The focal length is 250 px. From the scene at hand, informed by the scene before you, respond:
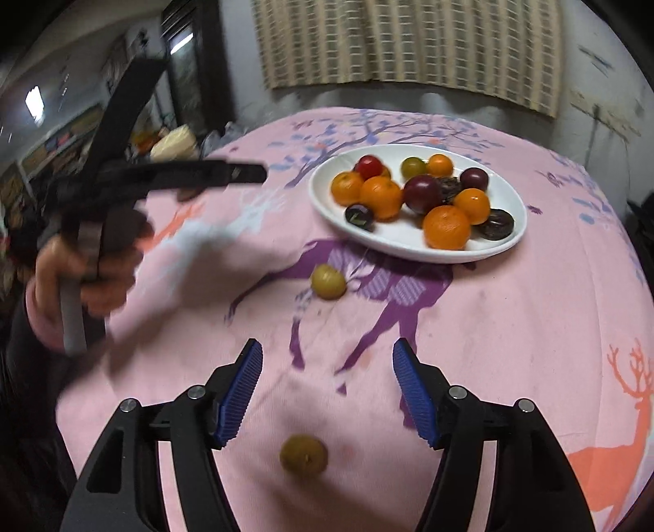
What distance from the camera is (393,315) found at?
183mm

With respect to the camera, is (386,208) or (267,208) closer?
(386,208)

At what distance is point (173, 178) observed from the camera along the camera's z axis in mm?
112

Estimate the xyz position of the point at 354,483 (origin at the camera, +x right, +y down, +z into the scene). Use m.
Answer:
(0.014, 0.114, 0.105)

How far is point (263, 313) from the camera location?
198 millimetres

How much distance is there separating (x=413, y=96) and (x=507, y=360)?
113.6 cm

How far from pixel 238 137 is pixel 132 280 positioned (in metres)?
1.280

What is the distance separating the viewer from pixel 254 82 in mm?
1152

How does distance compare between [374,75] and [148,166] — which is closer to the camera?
[148,166]

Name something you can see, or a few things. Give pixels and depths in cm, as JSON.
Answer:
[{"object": "yellow-green fruit", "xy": [303, 455], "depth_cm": 10.5}, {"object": "orange", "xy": [446, 227], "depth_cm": 19.1}]

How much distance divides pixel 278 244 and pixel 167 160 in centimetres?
15.4

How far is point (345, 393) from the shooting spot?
0.484 ft

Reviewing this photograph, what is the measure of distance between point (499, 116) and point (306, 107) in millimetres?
980

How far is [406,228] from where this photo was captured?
0.789 ft

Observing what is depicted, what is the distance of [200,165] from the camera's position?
4.72 inches

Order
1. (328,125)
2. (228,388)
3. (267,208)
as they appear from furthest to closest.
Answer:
(328,125) > (267,208) > (228,388)

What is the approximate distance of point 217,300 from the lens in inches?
8.37

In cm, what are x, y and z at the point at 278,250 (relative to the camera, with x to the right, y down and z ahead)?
(-5.0, -2.8, 24.8)
